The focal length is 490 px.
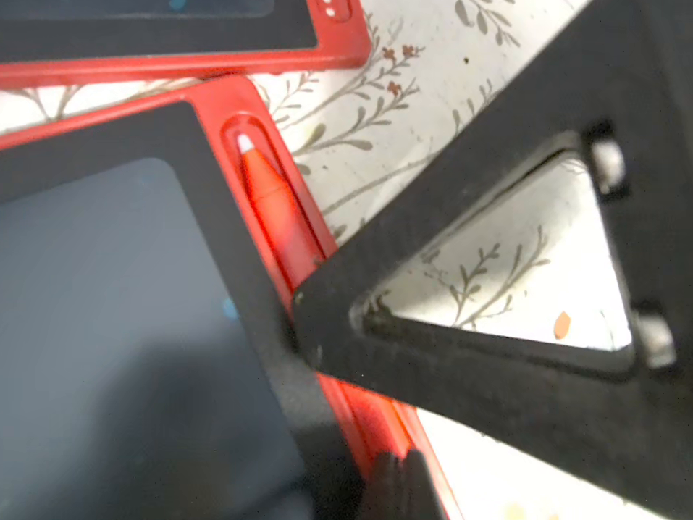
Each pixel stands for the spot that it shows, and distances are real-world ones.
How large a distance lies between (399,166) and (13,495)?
9.6 centimetres

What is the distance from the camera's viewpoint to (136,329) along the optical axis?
10.0 centimetres

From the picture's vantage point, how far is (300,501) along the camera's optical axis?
0.103 m

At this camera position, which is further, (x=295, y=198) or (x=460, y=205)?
(x=295, y=198)

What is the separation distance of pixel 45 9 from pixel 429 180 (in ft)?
0.297

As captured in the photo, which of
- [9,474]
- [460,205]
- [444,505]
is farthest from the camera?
[444,505]

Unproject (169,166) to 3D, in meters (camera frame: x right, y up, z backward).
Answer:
(-0.037, 0.019, -0.107)

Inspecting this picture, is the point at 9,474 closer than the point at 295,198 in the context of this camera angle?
Yes

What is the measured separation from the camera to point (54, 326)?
0.316ft

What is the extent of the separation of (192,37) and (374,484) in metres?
0.096

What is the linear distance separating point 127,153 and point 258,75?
3.5cm

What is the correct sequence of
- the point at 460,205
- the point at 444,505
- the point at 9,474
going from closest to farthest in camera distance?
the point at 460,205, the point at 9,474, the point at 444,505

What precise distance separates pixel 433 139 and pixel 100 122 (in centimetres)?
8.0

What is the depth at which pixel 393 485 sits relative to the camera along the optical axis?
0.087 meters

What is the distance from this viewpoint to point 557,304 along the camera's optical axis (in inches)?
5.20

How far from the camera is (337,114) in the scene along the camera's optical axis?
0.123 metres

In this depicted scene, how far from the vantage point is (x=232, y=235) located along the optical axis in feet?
0.357

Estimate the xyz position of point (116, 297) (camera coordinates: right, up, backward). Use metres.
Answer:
(-0.043, -0.006, -0.100)

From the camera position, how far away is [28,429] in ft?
0.303

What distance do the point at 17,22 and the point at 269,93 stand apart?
2.00 inches

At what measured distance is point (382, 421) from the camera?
0.360 feet

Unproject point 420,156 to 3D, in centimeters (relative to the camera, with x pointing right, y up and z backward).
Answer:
(2.0, 2.7, -12.9)
